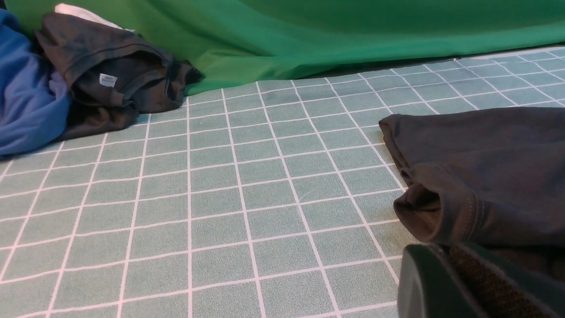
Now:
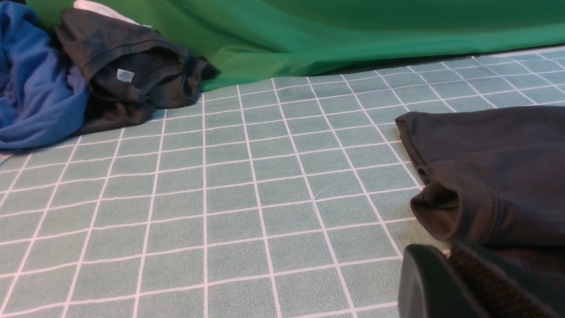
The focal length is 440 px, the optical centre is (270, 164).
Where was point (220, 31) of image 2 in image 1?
[204, 35]
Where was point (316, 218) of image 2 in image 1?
[301, 221]
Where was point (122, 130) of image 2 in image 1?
[105, 135]
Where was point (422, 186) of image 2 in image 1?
[405, 188]
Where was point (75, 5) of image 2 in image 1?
[57, 9]
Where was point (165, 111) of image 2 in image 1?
[149, 116]
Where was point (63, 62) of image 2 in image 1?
[45, 67]
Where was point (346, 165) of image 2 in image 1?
[330, 167]
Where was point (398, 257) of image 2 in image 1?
[383, 259]
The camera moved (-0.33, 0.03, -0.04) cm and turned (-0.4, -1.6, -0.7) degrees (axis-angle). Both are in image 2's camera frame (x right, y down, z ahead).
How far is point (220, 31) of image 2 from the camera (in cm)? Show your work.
Match in image 1: (204, 35)
Lens distortion: small
With the camera's turn undone = (204, 35) rotated by (0.4, 1.6, 0.7) degrees = (218, 31)
Shift in x = 218 − 220 = -2 px, too small to triangulate
Depth ≈ 57.3 cm
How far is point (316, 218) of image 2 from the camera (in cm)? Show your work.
Match in image 1: (301, 221)
Lens distortion: small
With the camera's turn undone = (301, 221) rotated by (0.4, 1.6, 0.7) degrees = (313, 218)
Shift in x = 313 − 316 = -3 px, too small to triangulate
Depth ≈ 36.7 cm
